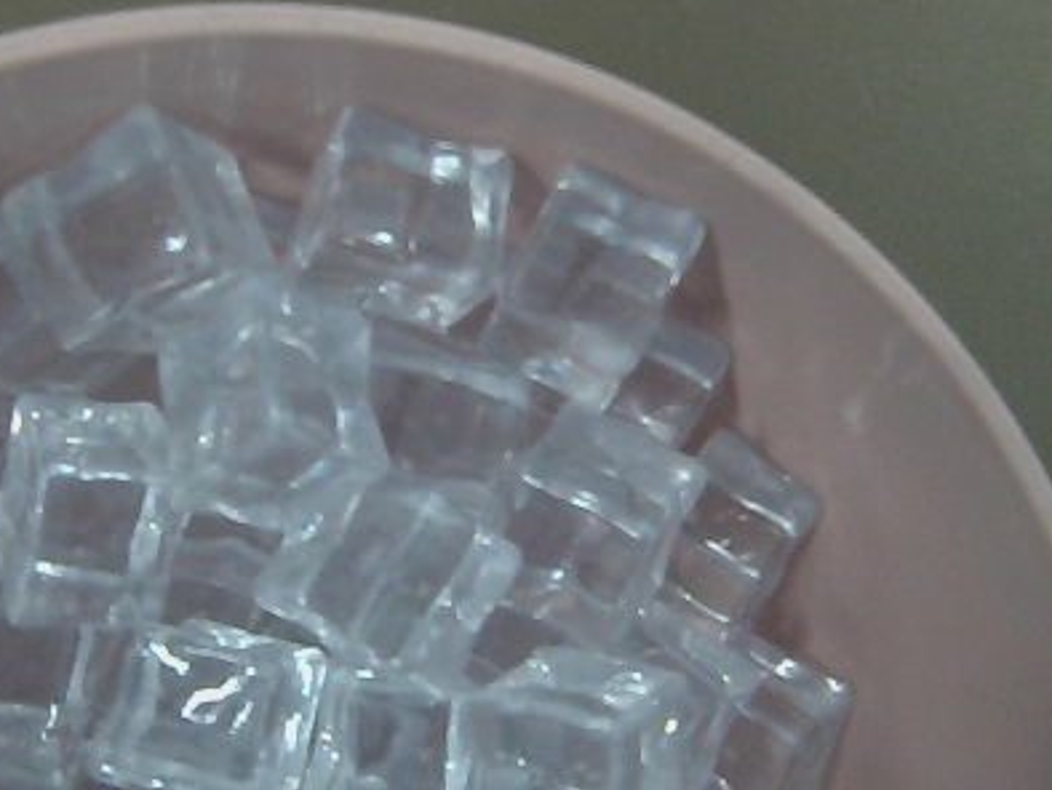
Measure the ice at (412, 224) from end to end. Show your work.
True size: about 2.6 cm
Endpoints: (308, 192), (499, 251)
Size in pixels = sqrt((499 - 308)^2 + (251 - 192)^2) = 200 px
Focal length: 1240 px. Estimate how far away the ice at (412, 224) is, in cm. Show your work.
Depth = focal length * true size / size in pixels = 1240 * 2.6 / 200 = 16.1 cm
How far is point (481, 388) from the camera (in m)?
0.165
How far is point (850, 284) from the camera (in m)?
0.148
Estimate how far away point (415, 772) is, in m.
0.162
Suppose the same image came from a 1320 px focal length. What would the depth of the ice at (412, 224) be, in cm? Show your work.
Depth = focal length * true size / size in pixels = 1320 * 2.6 / 200 = 17.2 cm
